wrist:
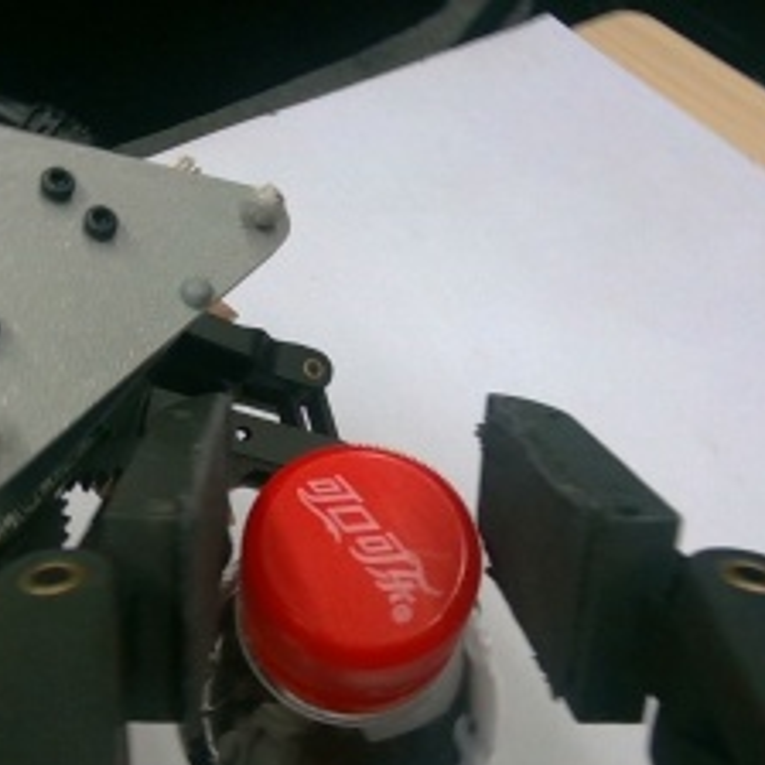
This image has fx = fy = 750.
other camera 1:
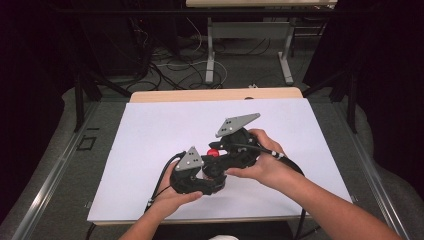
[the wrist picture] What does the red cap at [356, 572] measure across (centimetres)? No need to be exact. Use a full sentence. Measured across, the red cap at [356, 572] comes to 3cm.
